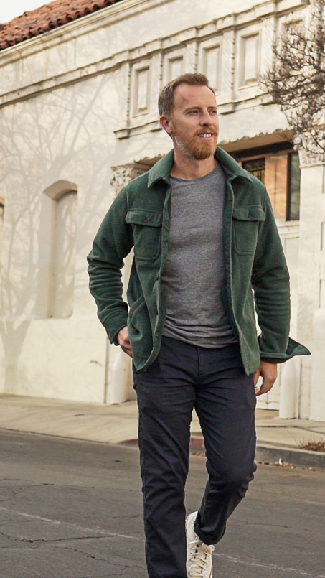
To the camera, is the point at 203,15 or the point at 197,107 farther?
the point at 203,15

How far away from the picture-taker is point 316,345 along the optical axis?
1507cm

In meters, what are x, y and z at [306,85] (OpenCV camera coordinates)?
(1.64, -2.31, 11.83)

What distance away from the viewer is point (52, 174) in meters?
21.2

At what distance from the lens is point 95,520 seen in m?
6.93

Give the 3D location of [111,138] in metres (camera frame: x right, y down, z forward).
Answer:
(-0.97, -2.85, 19.71)

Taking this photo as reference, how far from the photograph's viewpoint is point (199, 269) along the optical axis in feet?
13.7

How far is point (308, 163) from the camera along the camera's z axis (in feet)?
50.6

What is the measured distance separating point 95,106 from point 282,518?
45.6 feet

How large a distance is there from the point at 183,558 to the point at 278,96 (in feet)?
28.4

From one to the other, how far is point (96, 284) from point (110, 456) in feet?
25.1

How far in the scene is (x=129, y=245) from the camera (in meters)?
4.49

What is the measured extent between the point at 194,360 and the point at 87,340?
1563 centimetres

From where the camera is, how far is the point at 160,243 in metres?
4.18

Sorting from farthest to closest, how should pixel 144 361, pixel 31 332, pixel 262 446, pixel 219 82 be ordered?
pixel 31 332, pixel 219 82, pixel 262 446, pixel 144 361

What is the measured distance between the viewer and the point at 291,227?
16.5 m

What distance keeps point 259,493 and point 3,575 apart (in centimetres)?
412

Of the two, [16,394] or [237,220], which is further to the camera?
[16,394]

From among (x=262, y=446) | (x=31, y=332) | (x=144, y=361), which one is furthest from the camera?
(x=31, y=332)

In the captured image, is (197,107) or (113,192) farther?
(113,192)

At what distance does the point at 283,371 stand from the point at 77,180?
6.78 metres

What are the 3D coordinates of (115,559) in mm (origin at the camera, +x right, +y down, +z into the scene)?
(-259, 1479, 5641)

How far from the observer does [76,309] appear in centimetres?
2014
